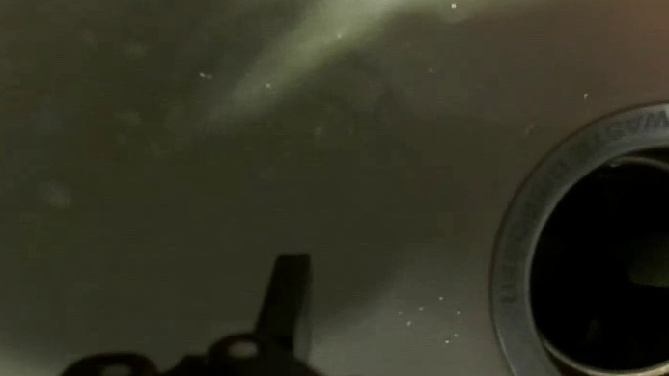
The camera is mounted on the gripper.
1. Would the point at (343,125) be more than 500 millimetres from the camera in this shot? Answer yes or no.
no
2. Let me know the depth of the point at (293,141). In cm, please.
approx. 21.2 centimetres
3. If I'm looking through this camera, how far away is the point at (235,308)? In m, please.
approx. 0.214 metres
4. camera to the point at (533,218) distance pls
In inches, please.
approx. 8.4 inches
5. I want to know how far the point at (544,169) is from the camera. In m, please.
approx. 0.212 metres
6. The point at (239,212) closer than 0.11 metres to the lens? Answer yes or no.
no
